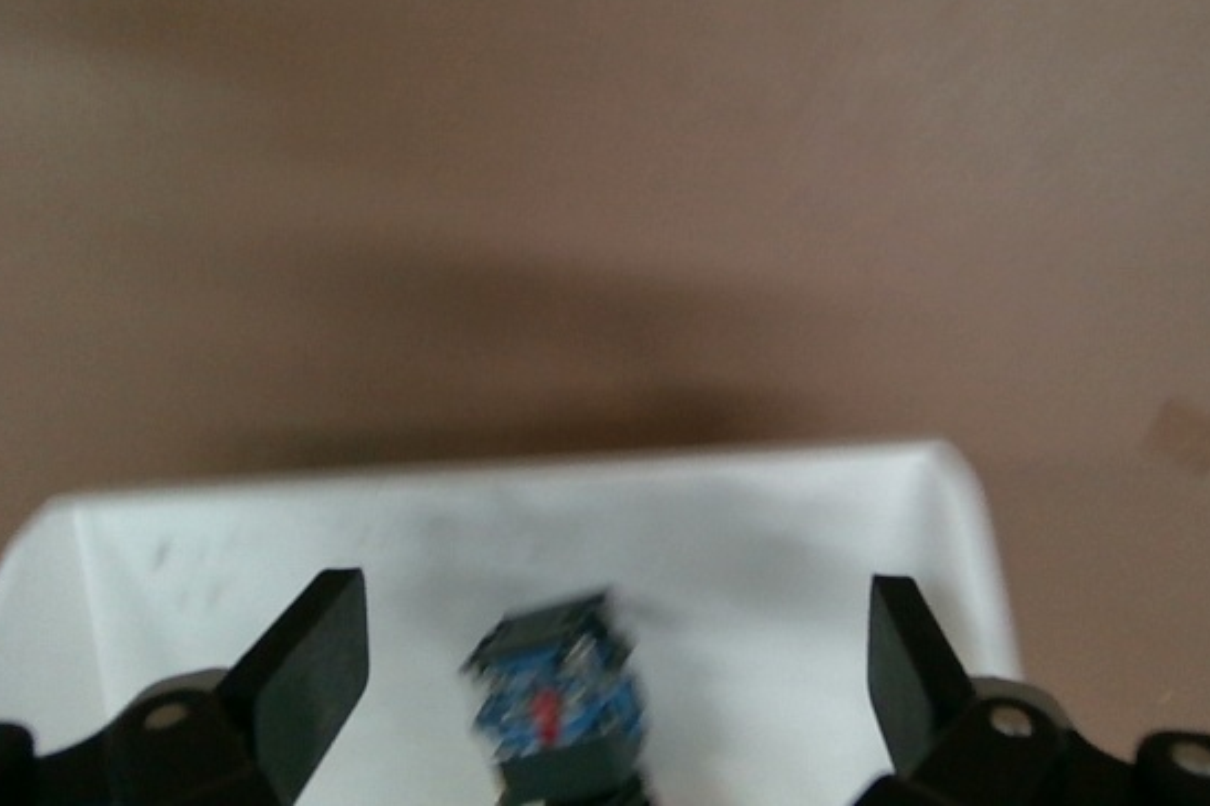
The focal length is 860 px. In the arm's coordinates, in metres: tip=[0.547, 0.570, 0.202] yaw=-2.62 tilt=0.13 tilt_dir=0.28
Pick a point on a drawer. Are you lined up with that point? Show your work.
Drawer: at (807, 566)
Going straight down, the gripper lands at: (674, 468)
Gap right in the picture: about 0.037 m
Gap up in the picture: about -0.028 m
Picture right, in the arm's axes = (cos(yaw), sin(yaw)) = (cos(-2.62), sin(-2.62)) = (-0.867, -0.498)
Picture up, in the arm's axes = (-sin(yaw), cos(yaw)) = (0.498, -0.867)
Move = gap right * picture right + gap up * picture up = 0.037 * (-0.867, -0.498) + (-0.028) * (0.498, -0.867) = (-0.046, 0.006) m
Goal = tip + move = (0.547, 0.570) + (-0.046, 0.006) = (0.501, 0.576) m
Length of the move = sqrt((-0.046)^2 + 0.006^2) = 0.046 m
Lined up (within 0.02 m)? 0.046 >= 0.02, so no
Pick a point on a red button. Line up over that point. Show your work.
Red button: at (548, 714)
Going straight down, the gripper lands at: (674, 468)
Gap right in the picture: about -0.031 m
Gap up in the picture: about -0.058 m
Picture right, in the arm's axes = (cos(yaw), sin(yaw)) = (cos(-2.62), sin(-2.62)) = (-0.867, -0.498)
Picture up, in the arm's axes = (-sin(yaw), cos(yaw)) = (0.498, -0.867)
Move = gap right * picture right + gap up * picture up = -0.031 * (-0.867, -0.498) + (-0.058) * (0.498, -0.867) = (-0.002, 0.066) m
Goal = tip + move = (0.547, 0.570) + (-0.002, 0.066) = (0.545, 0.636) m
Length of the move = sqrt((-0.002)^2 + 0.066^2) = 0.066 m
Lined up before the move (within 0.02 m)? 0.066 >= 0.02, so no
